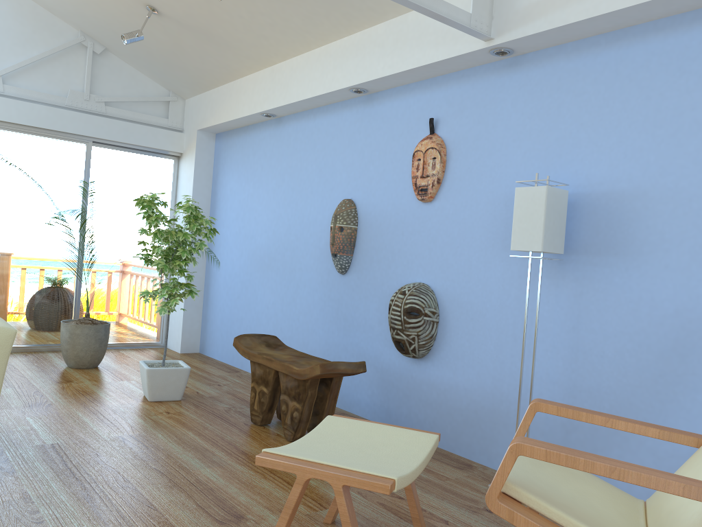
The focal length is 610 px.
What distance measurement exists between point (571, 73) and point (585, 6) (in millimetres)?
342

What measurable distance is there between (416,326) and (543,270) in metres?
0.84

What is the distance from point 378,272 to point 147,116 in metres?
3.32

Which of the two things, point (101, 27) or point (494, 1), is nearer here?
point (494, 1)

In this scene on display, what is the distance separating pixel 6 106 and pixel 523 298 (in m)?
4.62

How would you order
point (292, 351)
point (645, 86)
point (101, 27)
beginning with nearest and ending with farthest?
point (645, 86), point (292, 351), point (101, 27)

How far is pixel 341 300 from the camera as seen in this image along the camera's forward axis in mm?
4328

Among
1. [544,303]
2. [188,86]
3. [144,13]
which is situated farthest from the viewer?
[188,86]

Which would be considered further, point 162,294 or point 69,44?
point 69,44

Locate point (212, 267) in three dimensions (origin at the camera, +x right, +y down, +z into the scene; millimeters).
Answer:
(-1357, 37, 5973)

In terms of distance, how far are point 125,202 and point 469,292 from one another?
3.95m

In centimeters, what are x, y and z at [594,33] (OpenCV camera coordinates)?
(115, -109, 288)

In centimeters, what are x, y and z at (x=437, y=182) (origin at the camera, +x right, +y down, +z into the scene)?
(51, -48, 362)

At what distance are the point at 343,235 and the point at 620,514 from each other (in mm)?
2703

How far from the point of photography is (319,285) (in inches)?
179

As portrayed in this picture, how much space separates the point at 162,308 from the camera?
13.2 feet

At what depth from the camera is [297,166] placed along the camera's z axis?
16.0 feet

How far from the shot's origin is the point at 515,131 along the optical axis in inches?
127

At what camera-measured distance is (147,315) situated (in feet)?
20.3

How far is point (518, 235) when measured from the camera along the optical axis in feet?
9.44

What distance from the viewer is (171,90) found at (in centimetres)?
614

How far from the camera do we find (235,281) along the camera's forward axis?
18.3 ft
